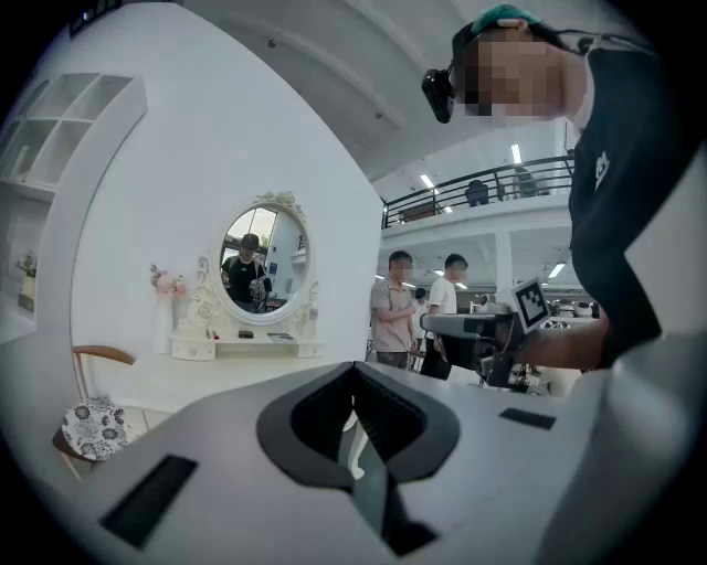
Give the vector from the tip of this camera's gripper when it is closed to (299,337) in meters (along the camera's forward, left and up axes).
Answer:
(0.758, 0.299, -0.253)

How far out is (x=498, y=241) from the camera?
6.827ft

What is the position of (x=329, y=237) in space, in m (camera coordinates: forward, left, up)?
(1.062, 0.152, 0.286)

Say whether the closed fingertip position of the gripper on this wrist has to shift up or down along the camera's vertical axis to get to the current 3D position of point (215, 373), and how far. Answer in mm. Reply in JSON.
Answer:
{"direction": "down", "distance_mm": 293}

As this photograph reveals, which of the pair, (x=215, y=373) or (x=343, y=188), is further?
(x=343, y=188)

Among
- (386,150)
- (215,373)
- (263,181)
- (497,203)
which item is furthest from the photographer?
(386,150)

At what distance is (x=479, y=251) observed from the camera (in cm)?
296.4

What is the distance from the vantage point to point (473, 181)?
9.609 feet

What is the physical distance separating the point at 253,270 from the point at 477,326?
0.909m

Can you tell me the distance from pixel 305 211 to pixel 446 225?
293.0 centimetres

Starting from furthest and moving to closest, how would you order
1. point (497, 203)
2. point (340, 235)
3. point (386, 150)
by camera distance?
point (386, 150), point (497, 203), point (340, 235)

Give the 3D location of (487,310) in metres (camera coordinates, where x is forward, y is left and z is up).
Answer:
(0.216, -0.209, -0.045)

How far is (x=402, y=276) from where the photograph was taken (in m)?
1.399

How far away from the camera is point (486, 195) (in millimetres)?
2680

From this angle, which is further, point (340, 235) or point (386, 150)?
point (386, 150)

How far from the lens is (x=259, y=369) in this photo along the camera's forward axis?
60.6cm

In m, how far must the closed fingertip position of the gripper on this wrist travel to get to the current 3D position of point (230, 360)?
0.763

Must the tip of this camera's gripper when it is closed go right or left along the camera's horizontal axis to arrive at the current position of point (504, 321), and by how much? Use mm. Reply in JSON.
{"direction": "right", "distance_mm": 200}

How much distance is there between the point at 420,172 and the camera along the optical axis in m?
4.692

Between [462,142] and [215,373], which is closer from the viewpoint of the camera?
[215,373]

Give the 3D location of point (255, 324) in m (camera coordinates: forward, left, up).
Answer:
(0.745, 0.481, -0.216)

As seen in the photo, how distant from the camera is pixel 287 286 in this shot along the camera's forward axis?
0.911m

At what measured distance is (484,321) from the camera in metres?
0.188

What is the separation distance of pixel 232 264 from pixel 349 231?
798 mm

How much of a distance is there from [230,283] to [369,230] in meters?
1.082

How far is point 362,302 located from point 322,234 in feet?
1.995

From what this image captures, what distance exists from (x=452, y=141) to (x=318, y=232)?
5226mm
